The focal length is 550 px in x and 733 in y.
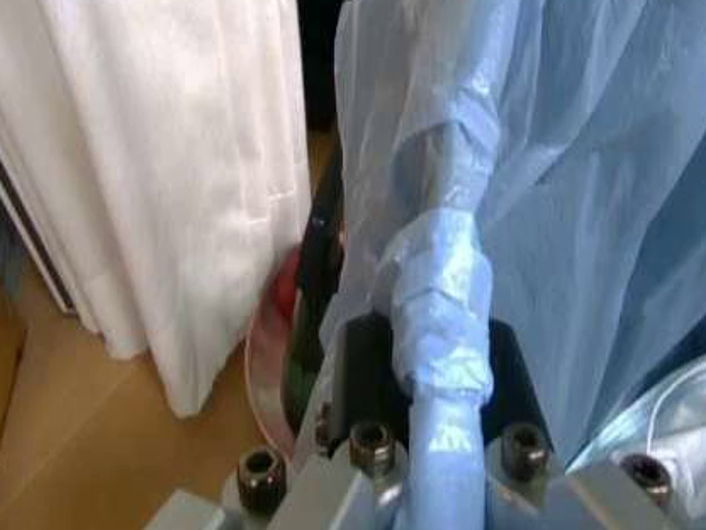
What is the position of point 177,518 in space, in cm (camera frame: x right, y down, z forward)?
(-2.6, 2.8, 8.1)

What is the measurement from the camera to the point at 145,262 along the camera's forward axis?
394 mm

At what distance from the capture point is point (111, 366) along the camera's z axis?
1.752 ft

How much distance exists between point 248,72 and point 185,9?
6.8 cm

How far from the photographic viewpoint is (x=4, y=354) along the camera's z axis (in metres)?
0.496

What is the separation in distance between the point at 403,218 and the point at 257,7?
30.1cm

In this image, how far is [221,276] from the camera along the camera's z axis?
0.489 m

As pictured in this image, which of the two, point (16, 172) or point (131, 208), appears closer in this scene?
point (131, 208)

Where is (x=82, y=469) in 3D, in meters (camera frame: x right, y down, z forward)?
(-0.239, 0.136, 0.487)

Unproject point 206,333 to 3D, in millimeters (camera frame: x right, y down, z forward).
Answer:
(-130, 46, 494)

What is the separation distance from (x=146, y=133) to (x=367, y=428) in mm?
312

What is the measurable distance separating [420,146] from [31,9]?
292 mm

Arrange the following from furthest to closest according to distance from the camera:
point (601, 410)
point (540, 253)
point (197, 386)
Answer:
point (197, 386) → point (601, 410) → point (540, 253)

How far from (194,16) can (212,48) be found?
0.026m

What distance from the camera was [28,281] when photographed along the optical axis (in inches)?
22.47

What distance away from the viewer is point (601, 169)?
170 mm

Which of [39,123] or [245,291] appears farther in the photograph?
[245,291]

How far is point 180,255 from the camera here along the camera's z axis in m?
0.435

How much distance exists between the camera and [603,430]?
240mm

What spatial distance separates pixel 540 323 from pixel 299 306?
0.781 ft

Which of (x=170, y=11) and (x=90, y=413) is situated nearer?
(x=170, y=11)

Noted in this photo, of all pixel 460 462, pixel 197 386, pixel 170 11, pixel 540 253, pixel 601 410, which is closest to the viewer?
pixel 460 462

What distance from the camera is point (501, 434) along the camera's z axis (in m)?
0.097
